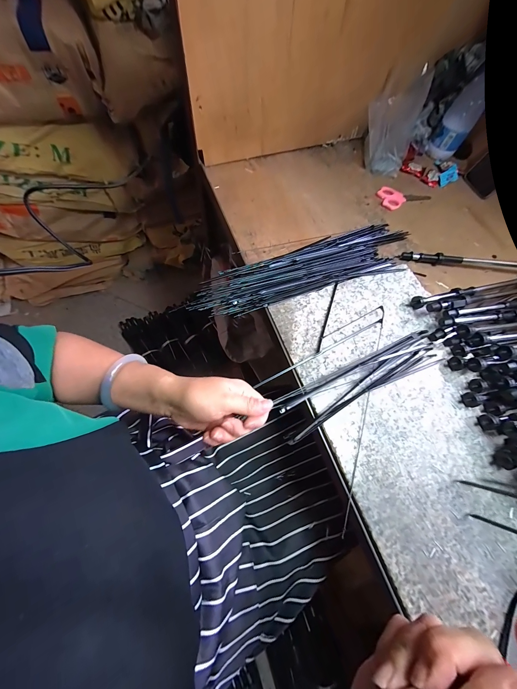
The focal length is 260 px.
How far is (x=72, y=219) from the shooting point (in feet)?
3.324

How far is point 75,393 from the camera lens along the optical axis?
11.64 inches

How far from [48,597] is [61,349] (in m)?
0.234

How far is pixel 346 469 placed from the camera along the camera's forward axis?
12.14 inches

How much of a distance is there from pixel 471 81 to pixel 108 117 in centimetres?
85.0

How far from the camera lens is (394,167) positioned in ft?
1.829

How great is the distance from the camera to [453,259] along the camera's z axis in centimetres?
46.1

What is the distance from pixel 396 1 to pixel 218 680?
1007 millimetres

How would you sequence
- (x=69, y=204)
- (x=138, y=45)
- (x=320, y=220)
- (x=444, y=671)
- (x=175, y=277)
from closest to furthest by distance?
1. (x=444, y=671)
2. (x=320, y=220)
3. (x=138, y=45)
4. (x=69, y=204)
5. (x=175, y=277)

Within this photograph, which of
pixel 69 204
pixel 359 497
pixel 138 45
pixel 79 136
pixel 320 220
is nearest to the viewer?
pixel 359 497

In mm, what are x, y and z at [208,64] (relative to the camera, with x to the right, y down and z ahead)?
(-76, -431, 397)

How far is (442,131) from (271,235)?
0.457m

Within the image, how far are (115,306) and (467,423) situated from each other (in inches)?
54.08

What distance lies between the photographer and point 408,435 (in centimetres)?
33.0

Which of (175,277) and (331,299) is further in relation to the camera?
(175,277)

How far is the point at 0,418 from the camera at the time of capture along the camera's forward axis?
0.180 meters

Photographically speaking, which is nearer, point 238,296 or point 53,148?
point 238,296

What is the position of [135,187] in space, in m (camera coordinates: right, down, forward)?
(-0.428, -0.548, 0.903)

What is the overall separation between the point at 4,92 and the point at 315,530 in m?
1.188

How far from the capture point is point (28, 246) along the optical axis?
104.9cm

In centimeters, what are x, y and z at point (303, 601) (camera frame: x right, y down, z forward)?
(6.6, 37.8, 38.0)

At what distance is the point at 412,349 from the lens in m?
0.370

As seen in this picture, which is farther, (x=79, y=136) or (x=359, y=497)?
(x=79, y=136)
